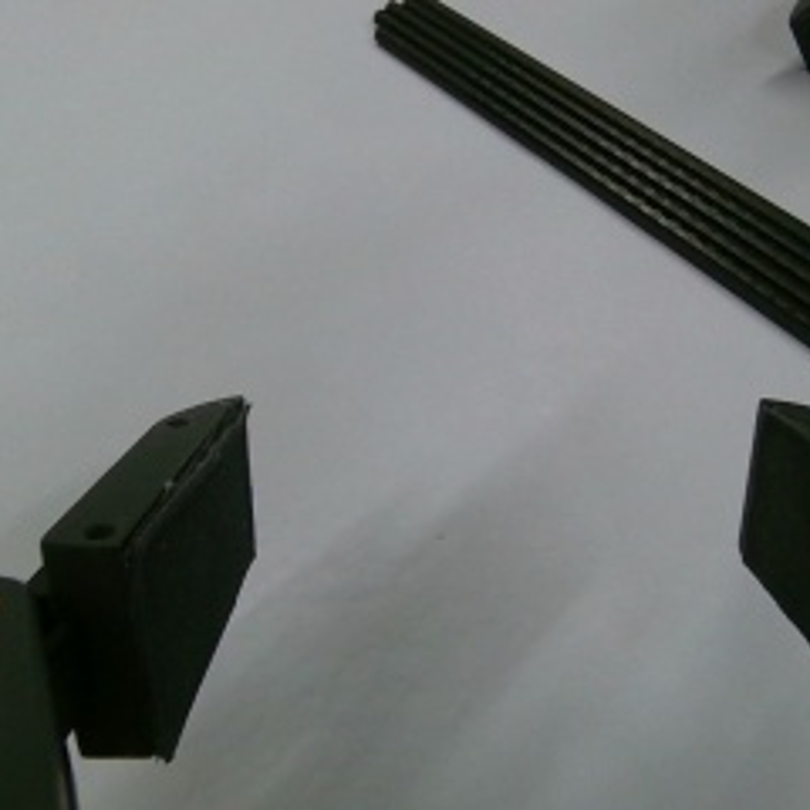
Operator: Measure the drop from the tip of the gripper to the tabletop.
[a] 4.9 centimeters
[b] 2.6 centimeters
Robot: b
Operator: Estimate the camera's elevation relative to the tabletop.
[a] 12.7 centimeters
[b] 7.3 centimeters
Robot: a
